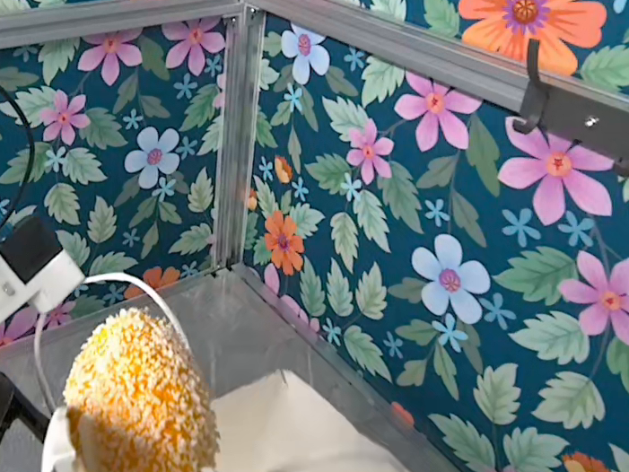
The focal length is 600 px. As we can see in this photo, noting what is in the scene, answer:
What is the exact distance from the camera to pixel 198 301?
0.857 m

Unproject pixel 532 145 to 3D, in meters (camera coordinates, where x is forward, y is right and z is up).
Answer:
(0.595, 0.176, 0.075)

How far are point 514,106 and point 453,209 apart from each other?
0.138 meters

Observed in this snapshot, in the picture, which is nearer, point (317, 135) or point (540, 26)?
point (540, 26)

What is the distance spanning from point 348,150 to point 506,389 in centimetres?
27.9

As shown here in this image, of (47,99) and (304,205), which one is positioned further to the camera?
(304,205)

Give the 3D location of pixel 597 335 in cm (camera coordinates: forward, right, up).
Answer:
(60.7, 22.3, -7.5)

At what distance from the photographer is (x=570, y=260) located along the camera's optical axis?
60.5cm

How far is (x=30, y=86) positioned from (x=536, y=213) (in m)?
0.524

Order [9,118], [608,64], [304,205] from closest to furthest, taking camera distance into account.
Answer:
[608,64], [9,118], [304,205]

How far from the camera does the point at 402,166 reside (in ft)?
2.285

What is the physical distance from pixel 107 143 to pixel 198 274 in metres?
0.254

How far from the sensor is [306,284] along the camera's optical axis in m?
0.865

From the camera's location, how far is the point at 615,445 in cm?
62.4

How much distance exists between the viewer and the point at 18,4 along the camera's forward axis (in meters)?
0.575

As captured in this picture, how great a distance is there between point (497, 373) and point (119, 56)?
0.521 meters

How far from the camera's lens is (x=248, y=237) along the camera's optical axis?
0.936 metres

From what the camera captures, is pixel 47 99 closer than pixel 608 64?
No

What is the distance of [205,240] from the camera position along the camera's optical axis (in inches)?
37.44

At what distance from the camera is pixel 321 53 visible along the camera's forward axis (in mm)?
726

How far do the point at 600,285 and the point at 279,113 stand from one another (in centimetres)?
39.5

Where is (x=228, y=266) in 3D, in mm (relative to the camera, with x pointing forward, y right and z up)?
(972, -140, -44)

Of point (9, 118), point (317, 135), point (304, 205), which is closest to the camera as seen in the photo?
point (9, 118)
